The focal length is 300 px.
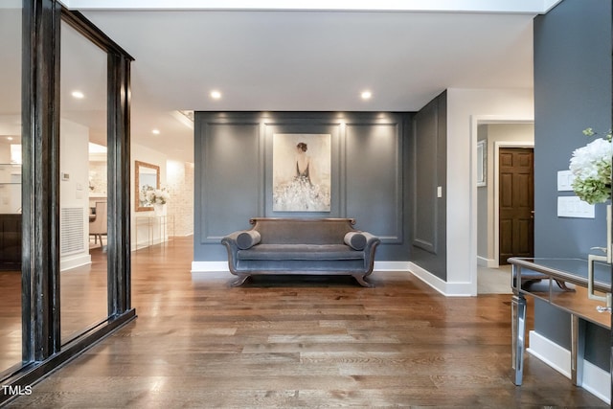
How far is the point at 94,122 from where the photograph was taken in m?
2.52

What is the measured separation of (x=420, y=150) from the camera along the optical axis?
416 centimetres

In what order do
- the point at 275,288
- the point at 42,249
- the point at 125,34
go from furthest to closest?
the point at 275,288 > the point at 125,34 > the point at 42,249

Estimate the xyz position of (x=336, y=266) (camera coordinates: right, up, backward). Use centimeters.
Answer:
(37, -77, -371)

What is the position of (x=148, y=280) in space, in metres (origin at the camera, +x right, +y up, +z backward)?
(-2.10, -1.01, -3.98)

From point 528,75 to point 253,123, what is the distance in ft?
10.9

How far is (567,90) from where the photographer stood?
6.02 feet

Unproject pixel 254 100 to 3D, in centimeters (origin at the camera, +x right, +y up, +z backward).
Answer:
(-67, 134, -384)

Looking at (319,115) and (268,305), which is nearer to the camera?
(268,305)

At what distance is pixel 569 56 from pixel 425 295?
246 cm

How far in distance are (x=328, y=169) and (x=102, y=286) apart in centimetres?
312

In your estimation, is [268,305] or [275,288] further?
[275,288]

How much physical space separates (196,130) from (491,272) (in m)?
4.86

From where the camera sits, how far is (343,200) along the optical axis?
447cm

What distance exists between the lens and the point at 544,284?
140cm

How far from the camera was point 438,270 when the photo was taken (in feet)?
11.8

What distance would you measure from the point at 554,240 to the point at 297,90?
2784 mm

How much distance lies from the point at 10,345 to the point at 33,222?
3.00 ft

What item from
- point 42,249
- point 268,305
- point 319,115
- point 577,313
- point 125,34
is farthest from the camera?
point 319,115

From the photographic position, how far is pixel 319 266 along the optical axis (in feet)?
12.2

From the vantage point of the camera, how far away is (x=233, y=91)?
3.52 m

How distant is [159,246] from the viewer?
716 cm

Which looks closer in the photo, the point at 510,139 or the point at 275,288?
the point at 275,288
